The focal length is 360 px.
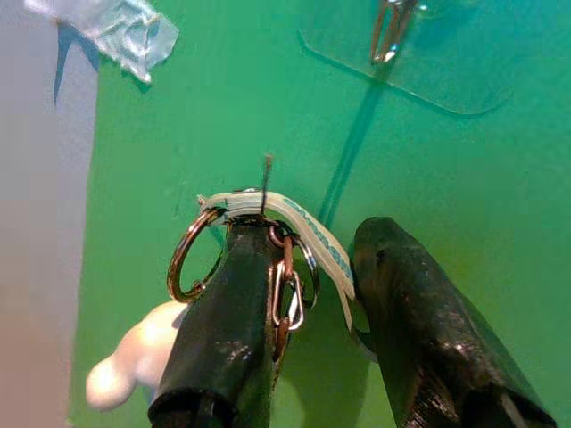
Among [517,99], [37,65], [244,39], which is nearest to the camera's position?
[517,99]

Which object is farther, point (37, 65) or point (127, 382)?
point (37, 65)

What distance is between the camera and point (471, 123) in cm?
8.4

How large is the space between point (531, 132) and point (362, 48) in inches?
1.70

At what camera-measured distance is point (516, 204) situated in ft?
0.279

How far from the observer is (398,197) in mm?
95

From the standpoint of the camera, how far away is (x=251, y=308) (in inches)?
2.47

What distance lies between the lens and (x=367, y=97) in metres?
0.092

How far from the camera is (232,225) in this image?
0.104 metres

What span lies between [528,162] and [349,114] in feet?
0.142

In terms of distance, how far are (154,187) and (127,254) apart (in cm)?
3.8

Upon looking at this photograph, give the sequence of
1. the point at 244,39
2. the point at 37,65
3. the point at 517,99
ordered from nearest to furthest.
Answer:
1. the point at 517,99
2. the point at 244,39
3. the point at 37,65

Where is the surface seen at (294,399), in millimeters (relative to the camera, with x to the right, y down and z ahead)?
(3, 60, 115)

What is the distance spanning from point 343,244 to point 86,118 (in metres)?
0.110

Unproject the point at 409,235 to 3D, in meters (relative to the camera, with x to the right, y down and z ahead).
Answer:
(0.032, 0.007, 0.093)

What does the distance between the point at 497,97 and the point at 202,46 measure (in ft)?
0.264

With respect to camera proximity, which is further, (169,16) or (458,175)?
(169,16)

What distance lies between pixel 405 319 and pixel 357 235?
38mm

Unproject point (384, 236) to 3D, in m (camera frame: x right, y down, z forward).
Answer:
(0.025, 0.007, 0.092)

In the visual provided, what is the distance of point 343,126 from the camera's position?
0.097m

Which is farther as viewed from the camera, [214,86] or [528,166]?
[214,86]

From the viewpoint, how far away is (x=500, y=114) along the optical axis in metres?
0.081

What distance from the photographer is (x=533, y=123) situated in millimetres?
80
